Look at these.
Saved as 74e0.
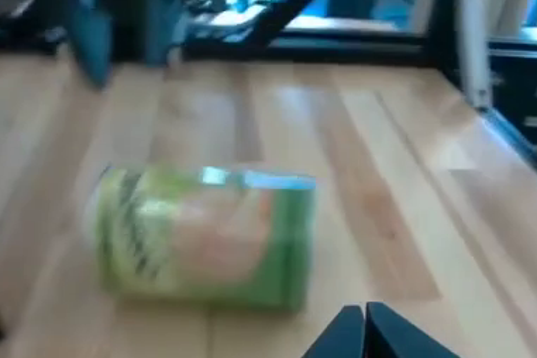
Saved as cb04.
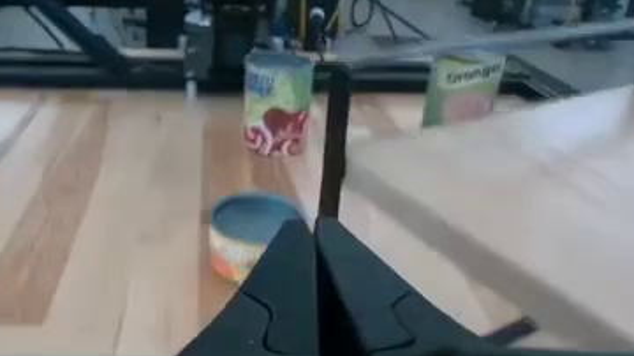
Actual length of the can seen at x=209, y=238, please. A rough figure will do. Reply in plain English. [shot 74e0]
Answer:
At full length, the can seen at x=209, y=238 measures close to 103 mm.
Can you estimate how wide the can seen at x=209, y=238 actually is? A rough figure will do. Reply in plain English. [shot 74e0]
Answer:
The can seen at x=209, y=238 measures 67 mm across.
